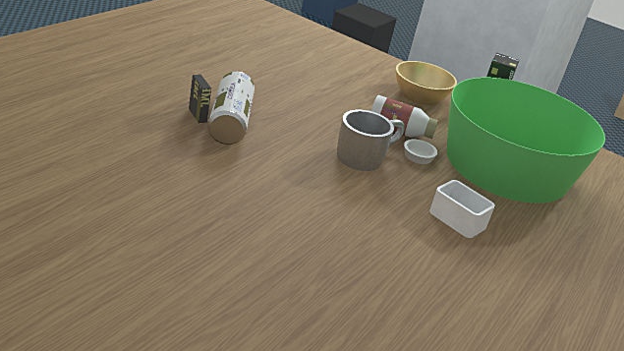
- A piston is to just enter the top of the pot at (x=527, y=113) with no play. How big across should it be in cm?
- 22.2 cm.
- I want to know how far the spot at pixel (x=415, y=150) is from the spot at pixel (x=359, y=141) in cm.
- 13.2 cm.
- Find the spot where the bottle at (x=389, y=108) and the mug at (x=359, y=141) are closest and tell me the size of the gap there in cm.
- 2.9 cm.
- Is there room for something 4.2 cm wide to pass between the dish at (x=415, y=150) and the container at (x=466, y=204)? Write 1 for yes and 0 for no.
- 1
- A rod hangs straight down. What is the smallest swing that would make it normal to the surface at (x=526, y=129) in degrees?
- 77°.
